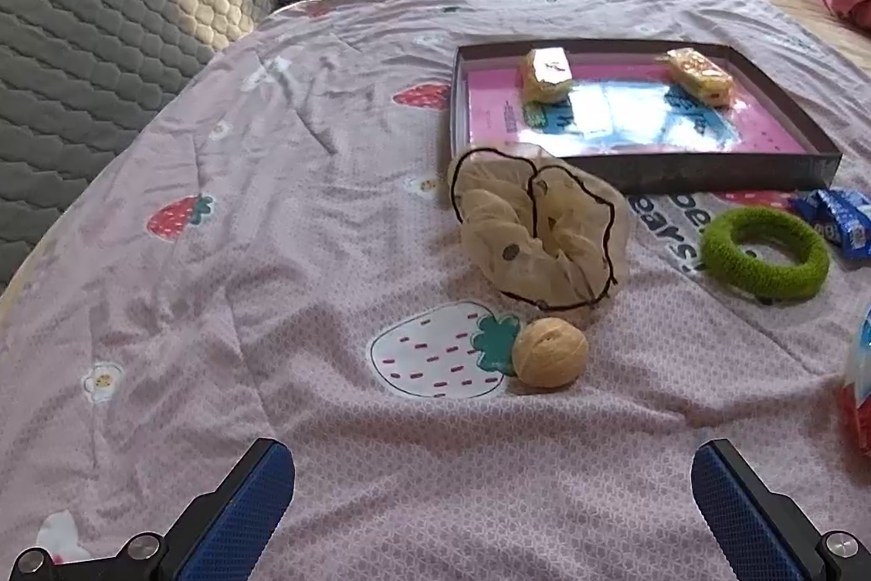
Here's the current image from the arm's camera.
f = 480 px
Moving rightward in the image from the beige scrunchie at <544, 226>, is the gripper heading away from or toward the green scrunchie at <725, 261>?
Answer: toward
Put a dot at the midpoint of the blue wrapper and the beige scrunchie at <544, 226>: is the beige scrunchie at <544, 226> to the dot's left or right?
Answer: left
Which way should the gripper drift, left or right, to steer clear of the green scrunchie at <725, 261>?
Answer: left
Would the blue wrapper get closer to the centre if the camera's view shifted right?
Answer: yes
